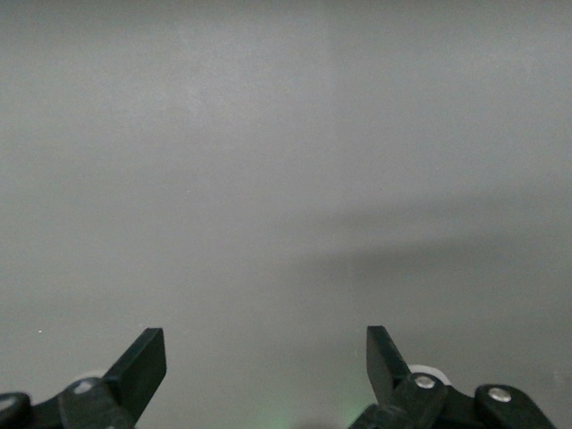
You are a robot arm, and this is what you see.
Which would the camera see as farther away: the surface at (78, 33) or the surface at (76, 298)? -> surface at (76, 298)
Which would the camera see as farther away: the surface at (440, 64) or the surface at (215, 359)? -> surface at (215, 359)
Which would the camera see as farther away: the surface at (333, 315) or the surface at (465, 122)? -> surface at (333, 315)
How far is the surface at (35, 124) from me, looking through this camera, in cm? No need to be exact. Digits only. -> 53
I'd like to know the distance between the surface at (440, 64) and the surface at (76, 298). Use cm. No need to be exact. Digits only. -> 70
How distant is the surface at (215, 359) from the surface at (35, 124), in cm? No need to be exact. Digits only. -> 49
